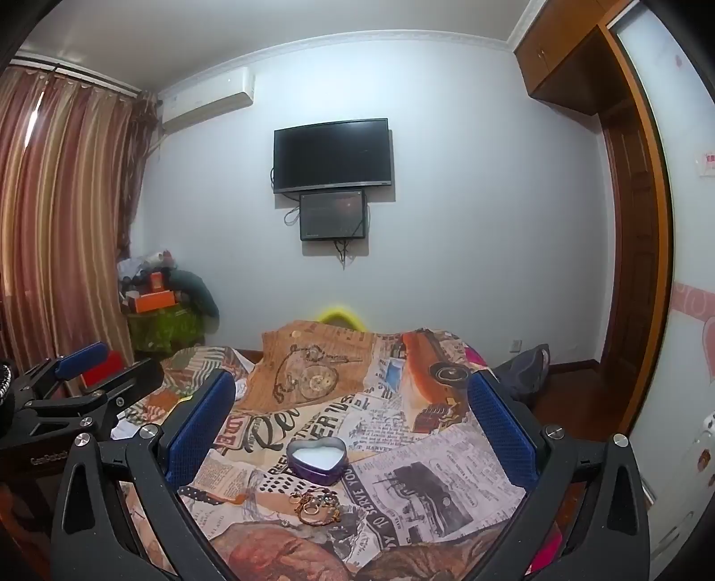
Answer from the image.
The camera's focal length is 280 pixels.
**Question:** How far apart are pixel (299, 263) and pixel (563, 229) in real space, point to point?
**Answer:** around 71.5 inches

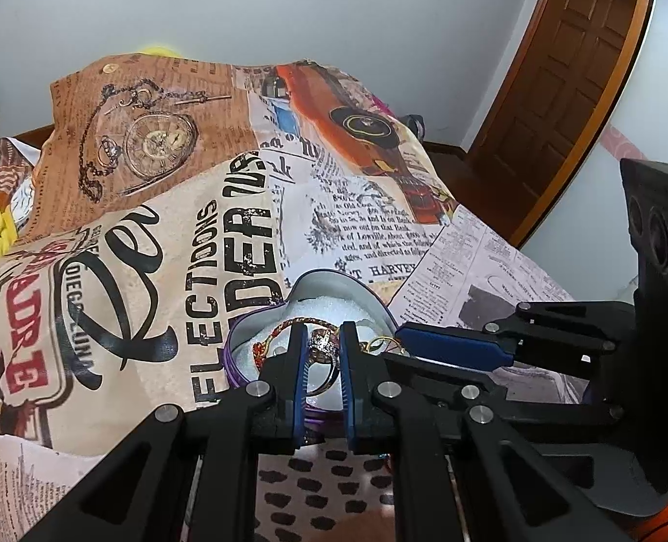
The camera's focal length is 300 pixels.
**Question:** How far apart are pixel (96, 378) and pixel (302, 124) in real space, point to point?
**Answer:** around 20.6 inches

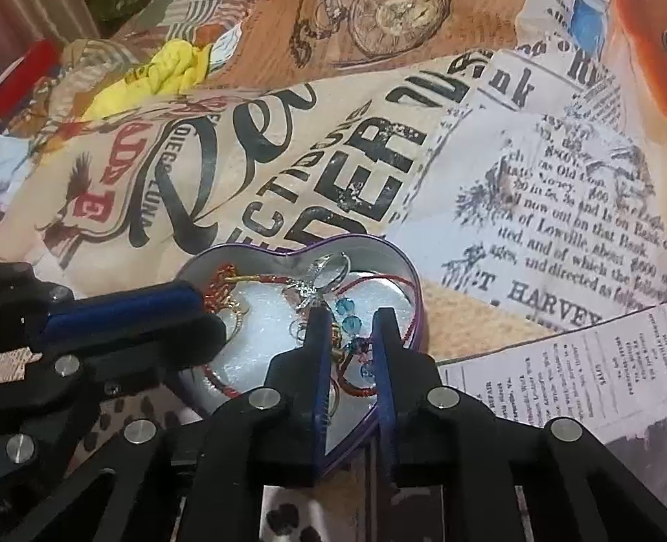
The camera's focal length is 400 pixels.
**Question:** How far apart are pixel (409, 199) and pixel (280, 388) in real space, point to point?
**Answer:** around 5.8 inches

